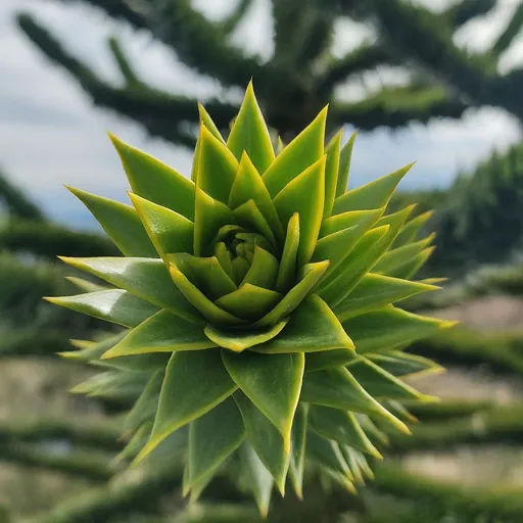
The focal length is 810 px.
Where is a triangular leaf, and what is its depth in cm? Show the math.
Position in the image: (140, 281)
Edge pixels: (62, 256), (200, 316)
Span in the image = √((200 − 62)² + (316 − 256)²) = 150 px
Real span ≈ 3.5 cm
Distance from the camera = focal length × real span ÷ span in the image = 810 × 3.5 ÷ 150 = 18.9 cm
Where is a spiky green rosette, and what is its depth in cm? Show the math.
Position in the image: (257, 306)
Edge pixels: (202, 110), (300, 493)
Span in the image = √((300 − 202)² + (493 − 110)²) = 395 px
Real span ≈ 9.5 cm
Distance from the camera = focal length × real span ÷ span in the image = 810 × 9.5 ÷ 395 = 19.5 cm
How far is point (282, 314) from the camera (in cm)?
19.2
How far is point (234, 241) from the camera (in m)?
0.199
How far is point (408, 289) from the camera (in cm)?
18.9
